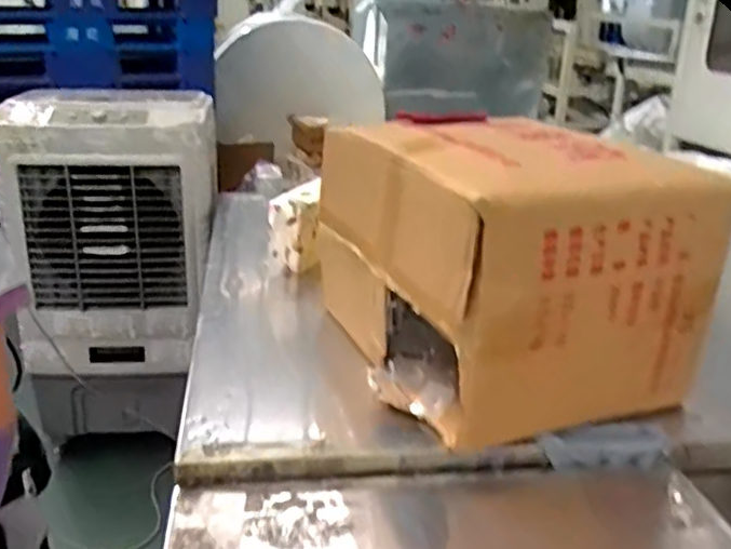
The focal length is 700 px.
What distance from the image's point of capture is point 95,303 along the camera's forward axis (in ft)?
6.763

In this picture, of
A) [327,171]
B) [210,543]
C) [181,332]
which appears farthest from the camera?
[181,332]

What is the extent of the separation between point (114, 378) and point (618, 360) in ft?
5.358

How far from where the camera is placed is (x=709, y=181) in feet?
3.155

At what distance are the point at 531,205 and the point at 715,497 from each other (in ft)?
2.048

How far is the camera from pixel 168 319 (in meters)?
2.101

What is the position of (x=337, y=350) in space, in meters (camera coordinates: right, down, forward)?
(-0.055, 0.148, 1.358)

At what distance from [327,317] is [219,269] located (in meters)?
0.482

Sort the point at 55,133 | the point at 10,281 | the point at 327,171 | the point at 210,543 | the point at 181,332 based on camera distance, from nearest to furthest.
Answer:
1. the point at 10,281
2. the point at 210,543
3. the point at 327,171
4. the point at 55,133
5. the point at 181,332

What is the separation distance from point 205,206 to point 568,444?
1.330 m

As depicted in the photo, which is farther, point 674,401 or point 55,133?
point 55,133

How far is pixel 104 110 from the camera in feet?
6.086

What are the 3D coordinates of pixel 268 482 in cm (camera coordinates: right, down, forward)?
(-13.3, 28.4, 94.7)

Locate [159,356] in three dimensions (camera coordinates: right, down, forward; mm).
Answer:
(-642, 254, 2140)

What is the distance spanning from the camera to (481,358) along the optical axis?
91.7 centimetres

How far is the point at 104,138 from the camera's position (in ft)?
6.180

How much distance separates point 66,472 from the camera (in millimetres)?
2310

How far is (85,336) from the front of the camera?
6.764 ft

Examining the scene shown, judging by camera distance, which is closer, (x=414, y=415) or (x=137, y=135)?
(x=414, y=415)

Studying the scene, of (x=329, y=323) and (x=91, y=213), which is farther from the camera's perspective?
(x=91, y=213)

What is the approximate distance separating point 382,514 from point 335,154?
0.606 metres

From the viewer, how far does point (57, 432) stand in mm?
2250

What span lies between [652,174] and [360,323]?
59.3 centimetres
